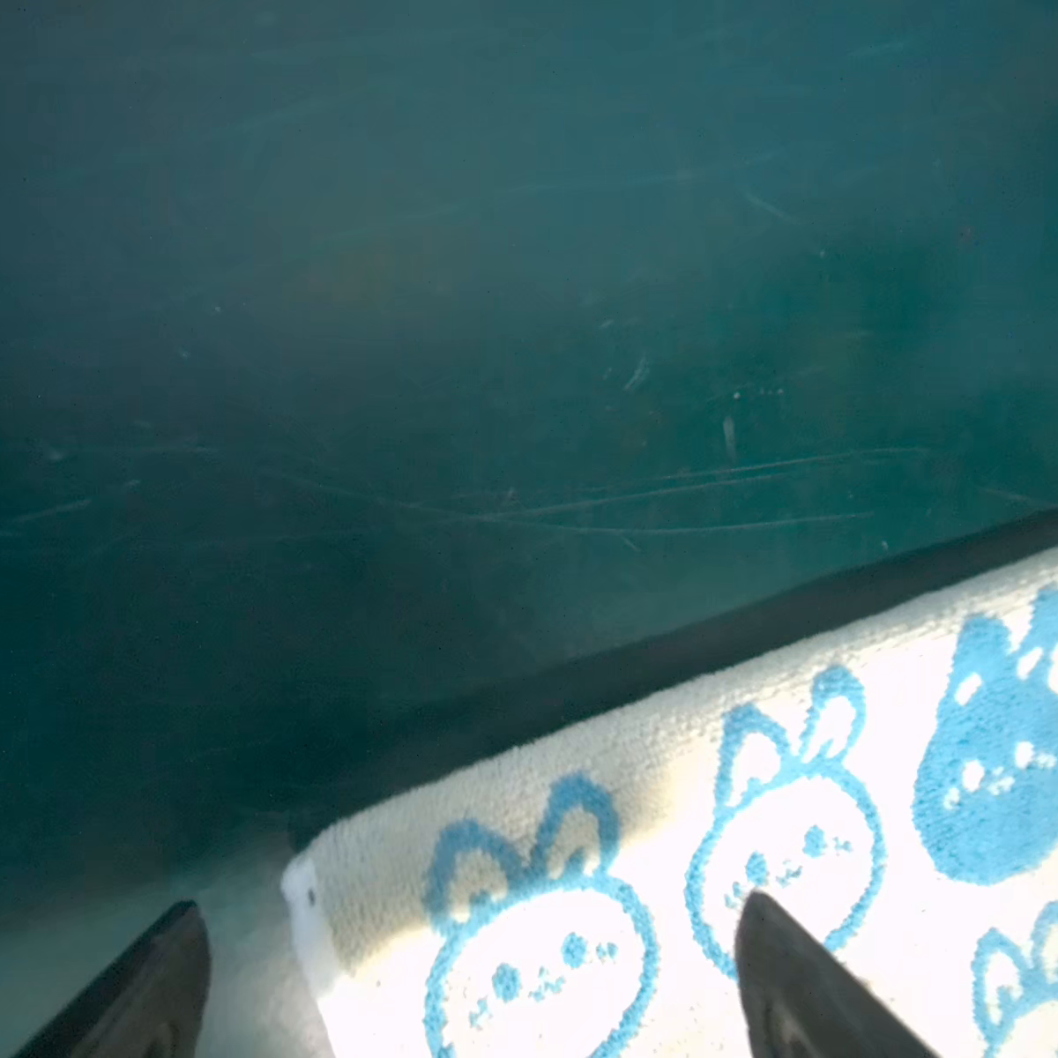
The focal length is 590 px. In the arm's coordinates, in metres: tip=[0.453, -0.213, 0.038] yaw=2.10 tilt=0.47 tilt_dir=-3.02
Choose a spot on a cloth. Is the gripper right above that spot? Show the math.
Cloth: pixel (1005, 780)
Where the gripper would land: (447, 829)
Error right in the picture ≈ 0.134 m
Error up in the picture ≈ -0.003 m
Picture right, in the arm's axes = (cos(yaw), sin(yaw)) = (cos(2.10), sin(2.10)) = (-0.505, 0.863)
Picture up, in the arm's axes = (-sin(yaw), cos(yaw)) = (-0.863, -0.505)
Move = error right · picture right + error up · picture up = 0.134 · (-0.505, 0.863) + (-0.003) · (-0.863, -0.505) = (-0.065, 0.117) m
Target = tip + move = (0.453, -0.213) + (-0.065, 0.117) = (0.388, -0.096) m
Distance to move = √((-0.065)² + 0.117²) = 0.134 m
Lined up (within 0.02 m)? 0.134 ≥ 0.02, so no
